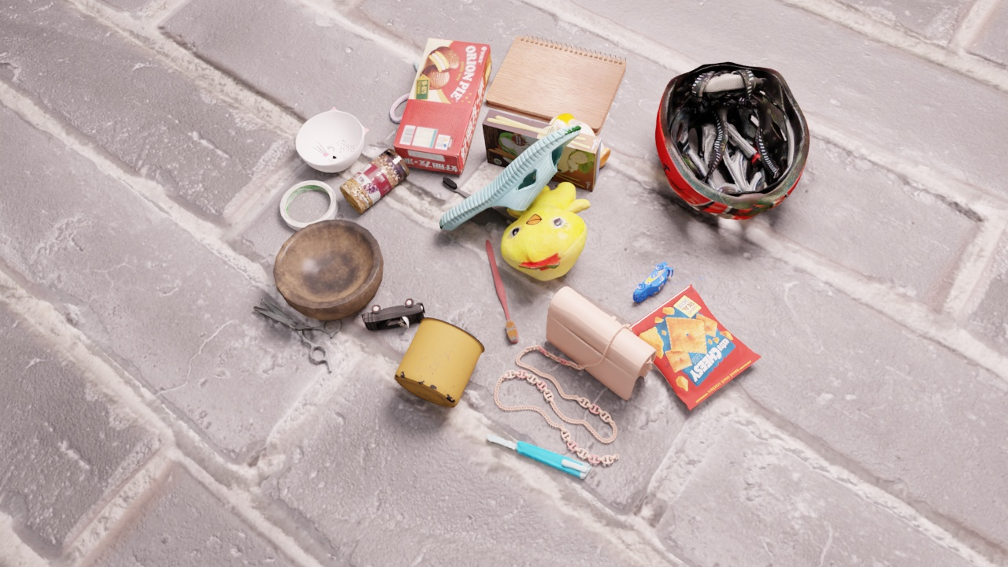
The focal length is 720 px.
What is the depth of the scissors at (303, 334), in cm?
109.5
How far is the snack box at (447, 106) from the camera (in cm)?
123.0
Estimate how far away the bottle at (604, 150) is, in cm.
119.0
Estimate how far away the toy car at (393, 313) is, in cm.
107.9
